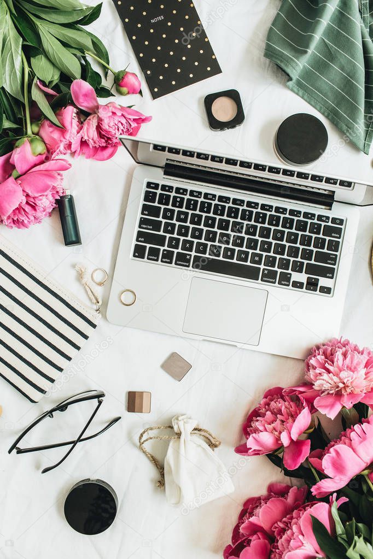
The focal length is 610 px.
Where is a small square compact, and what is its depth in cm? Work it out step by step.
Pixel: (224, 110)
Opposite edges: (222, 91), (226, 129)
Apparent span = √((226 − 222)² + (129 − 91)²) = 38 px
Actual span ≈ 5.0 cm
Distance = focal length × actual span ÷ apparent span = 610 × 5.0 ÷ 38 = 80.3 cm
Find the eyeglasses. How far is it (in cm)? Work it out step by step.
Pixel: (67, 442)
Opposite edges: (9, 453), (104, 396)
Apparent span = √((104 − 9)² + (453 − 396)²) = 111 px
Actual span ≈ 15.2 cm
Distance = focal length × actual span ÷ apparent span = 610 × 15.2 ÷ 111 = 83.5 cm
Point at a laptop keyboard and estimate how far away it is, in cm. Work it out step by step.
Pixel: (239, 238)
Opposite edges: (139, 218), (338, 257)
Apparent span = √((338 − 139)² + (257 − 218)²) = 203 px
Actual span ≈ 27.7 cm
Distance = focal length × actual span ÷ apparent span = 610 × 27.7 ÷ 203 = 83.2 cm
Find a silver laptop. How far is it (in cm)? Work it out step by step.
Pixel: (234, 249)
Opposite edges: (123, 234), (349, 267)
Apparent span = √((349 − 123)² + (267 − 234)²) = 228 px
Actual span ≈ 31.1 cm
Distance = focal length × actual span ÷ apparent span = 610 × 31.1 ÷ 228 = 83.2 cm
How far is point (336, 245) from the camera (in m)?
0.830
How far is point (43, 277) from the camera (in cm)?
85.8
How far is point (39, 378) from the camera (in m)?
0.850
